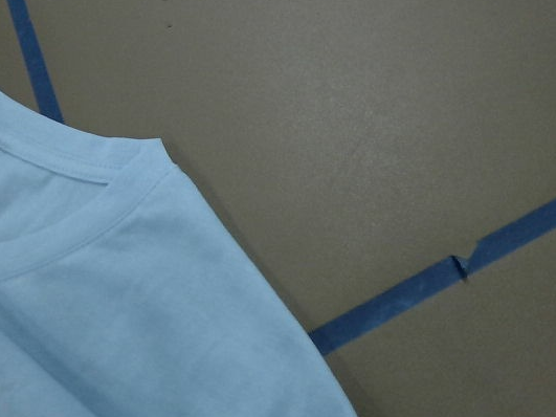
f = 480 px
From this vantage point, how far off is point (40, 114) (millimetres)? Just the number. 253
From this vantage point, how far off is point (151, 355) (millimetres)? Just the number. 187
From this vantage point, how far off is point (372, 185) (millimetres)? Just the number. 204
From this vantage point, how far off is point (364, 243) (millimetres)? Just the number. 193
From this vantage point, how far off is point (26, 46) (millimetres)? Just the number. 279
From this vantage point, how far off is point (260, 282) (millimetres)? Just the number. 191
